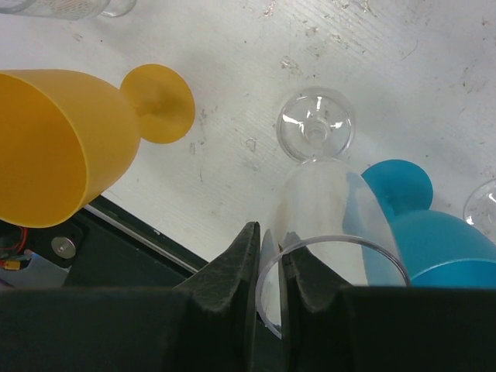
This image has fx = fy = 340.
- lateral correction for the orange cup @ (18, 147): Left.
- viewer distance to the orange cup @ (18, 147): 190 millimeters.
- sideways offset of the blue cup @ (452, 256) from fingertips: Right 90 millimeters.
